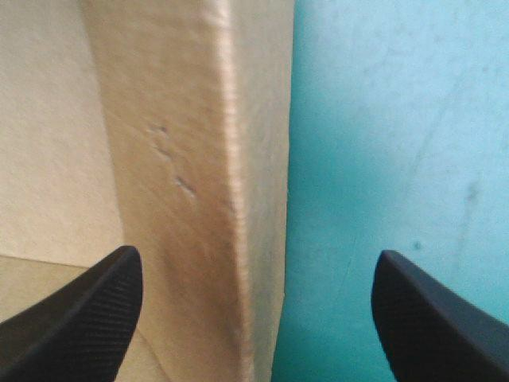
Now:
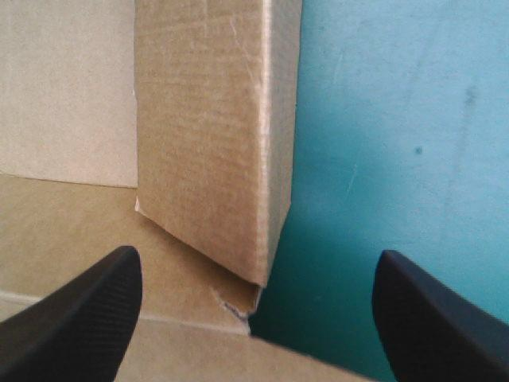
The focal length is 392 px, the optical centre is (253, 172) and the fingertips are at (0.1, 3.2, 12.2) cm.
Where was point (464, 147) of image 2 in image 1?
[464, 244]
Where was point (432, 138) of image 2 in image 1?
[431, 233]
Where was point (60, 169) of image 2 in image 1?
[42, 250]
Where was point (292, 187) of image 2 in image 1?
[285, 277]
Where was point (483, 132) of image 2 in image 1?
[485, 230]
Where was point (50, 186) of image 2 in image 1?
[33, 264]
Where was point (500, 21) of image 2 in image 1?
[507, 114]
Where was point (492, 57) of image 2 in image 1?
[497, 153]
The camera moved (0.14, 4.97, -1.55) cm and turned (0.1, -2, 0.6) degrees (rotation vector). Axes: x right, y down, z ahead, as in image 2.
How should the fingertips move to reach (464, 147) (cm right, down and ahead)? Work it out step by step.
Match in image 1: (464, 244)
Lens distortion: small
Without the rotation = (464, 244) rotated by (-0.1, 2, -0.6) degrees = (483, 244)
Shift in y = 244 - 147 = 97 px
Pixels from centre = 244 - 172 = 72 px
Depth = (focal length * move down - pixels from centre * move ahead) / shift = (392 * 4.97 - 72 * (-1.55)) / 97 = (1948.24 - (-111.6)) / 97 = 2059.84 / 97 = 21.2 cm
Right of the camera = (x - centre x) * depth / focal length = (464 - 253) * 21.2 / 392 = 11.4 cm
Down from the camera = (y - centre y) * depth / focal length = (147 - 172) * 21.2 / 392 = -1.4 cm
From the fingertips = (right, down, depth) - fingertips = (11.4, -1.4, 21.2) - (0.1, 3.2, 12.2) = (11.3, -4.6, 9.0) cm
Between the fingers? no
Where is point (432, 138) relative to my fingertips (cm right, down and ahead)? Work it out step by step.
Match in image 1: (431, 233)
Lens distortion: small
Without the rotation = (431, 233) rotated by (-0.1, 2, -0.6) degrees = (448, 233)
Shift in y = 233 - 138 = 95 px
Pixels from centre = 233 - 172 = 61 px
Depth = (focal length * move down - pixels from centre * move ahead) / shift = (392 * 4.97 - 61 * (-1.55)) / 95 = (1948.24 - (-94.55)) / 95 = 2042.79 / 95 = 21.5 cm
Right of the camera = (x - centre x) * depth / focal length = (432 - 253) * 21.5 / 392 = 9.8 cm
Down from the camera = (y - centre y) * depth / focal length = (138 - 172) * 21.5 / 392 = -1.9 cm
From the fingertips = (right, down, depth) - fingertips = (9.8, -1.9, 21.5) - (0.1, 3.2, 12.2) = (9.7, -5.1, 9.3) cm
Between the fingers? no
